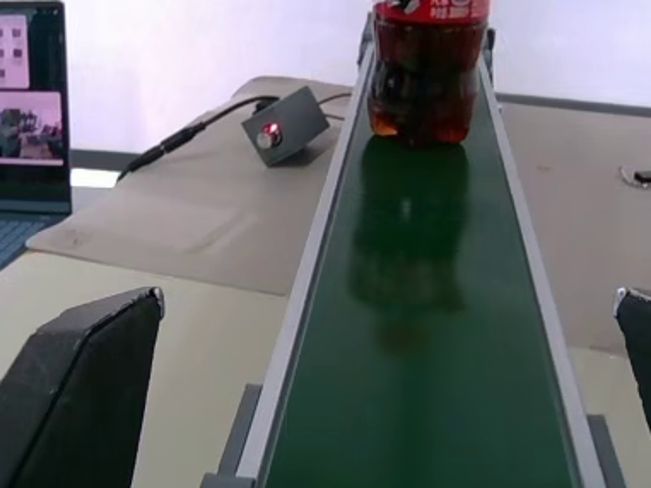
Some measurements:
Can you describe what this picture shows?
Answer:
A bottle of dark drink with a red label stands at the far end of a green conveyor belt on a table, with a small grey control box and a laptop off to the left and dark gripper fingers at the edges.
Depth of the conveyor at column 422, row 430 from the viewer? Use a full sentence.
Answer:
Looking through the camera, the conveyor at column 422, row 430 is about 0.177 m away.
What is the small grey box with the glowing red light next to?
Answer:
The green conveyor belt
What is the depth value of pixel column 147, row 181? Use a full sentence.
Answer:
From the look of it, pixel column 147, row 181 is 0.524 m from the camera.
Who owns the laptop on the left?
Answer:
Can't tell from the photo
